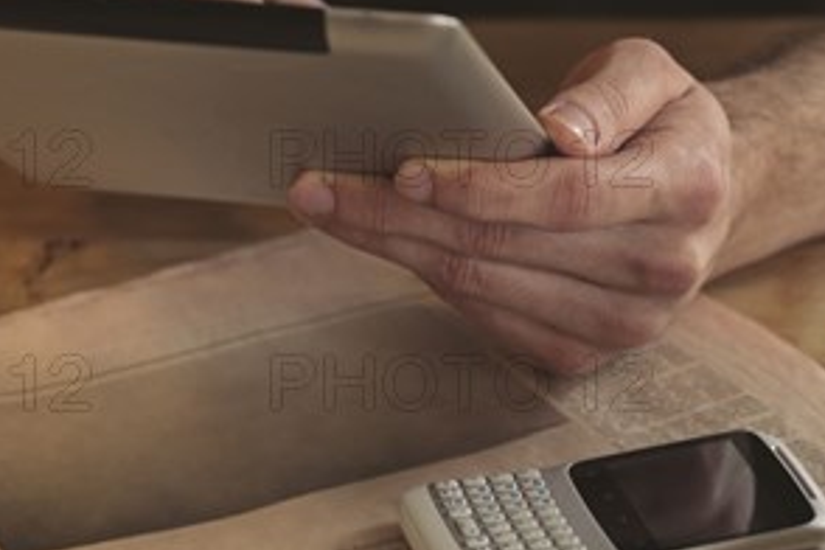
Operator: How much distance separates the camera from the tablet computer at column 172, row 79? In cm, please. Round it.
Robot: It's roughly 98cm from the lens.
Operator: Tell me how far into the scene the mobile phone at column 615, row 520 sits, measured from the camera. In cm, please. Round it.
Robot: Its depth is about 93cm.
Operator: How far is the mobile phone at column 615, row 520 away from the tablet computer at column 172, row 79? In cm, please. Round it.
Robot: 19cm
